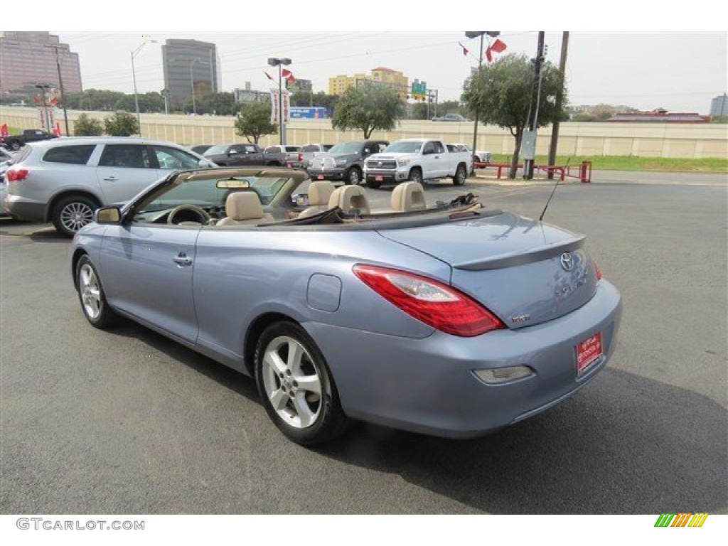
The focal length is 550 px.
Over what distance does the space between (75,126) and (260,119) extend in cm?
3066

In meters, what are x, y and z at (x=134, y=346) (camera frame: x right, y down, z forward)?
(-1.92, 0.61, 4.56)

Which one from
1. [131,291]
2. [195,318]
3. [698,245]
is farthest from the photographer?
[698,245]

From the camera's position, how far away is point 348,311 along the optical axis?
2539 millimetres

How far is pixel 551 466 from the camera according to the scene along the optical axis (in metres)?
2.83

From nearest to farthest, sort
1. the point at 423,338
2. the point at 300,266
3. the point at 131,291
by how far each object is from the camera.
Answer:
1. the point at 423,338
2. the point at 300,266
3. the point at 131,291

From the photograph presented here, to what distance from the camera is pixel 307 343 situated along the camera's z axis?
278cm

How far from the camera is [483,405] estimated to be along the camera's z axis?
2.34 meters

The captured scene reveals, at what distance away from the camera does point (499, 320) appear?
8.05 ft

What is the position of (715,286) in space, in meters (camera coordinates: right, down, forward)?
(4.18, 0.16, 6.50)

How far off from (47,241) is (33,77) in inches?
3047

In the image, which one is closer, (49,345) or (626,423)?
(626,423)

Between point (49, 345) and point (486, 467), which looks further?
point (49, 345)

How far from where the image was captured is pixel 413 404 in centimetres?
244

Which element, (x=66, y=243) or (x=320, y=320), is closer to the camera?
(x=320, y=320)

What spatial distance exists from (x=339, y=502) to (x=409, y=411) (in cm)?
57

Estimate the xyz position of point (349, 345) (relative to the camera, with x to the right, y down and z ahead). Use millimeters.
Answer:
(-68, 341, 2553)

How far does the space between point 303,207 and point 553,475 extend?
10.6ft

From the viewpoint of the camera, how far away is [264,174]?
4656mm

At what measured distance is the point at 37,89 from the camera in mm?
72438

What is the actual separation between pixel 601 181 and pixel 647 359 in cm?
2407

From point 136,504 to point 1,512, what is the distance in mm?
599

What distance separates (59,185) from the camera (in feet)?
31.4
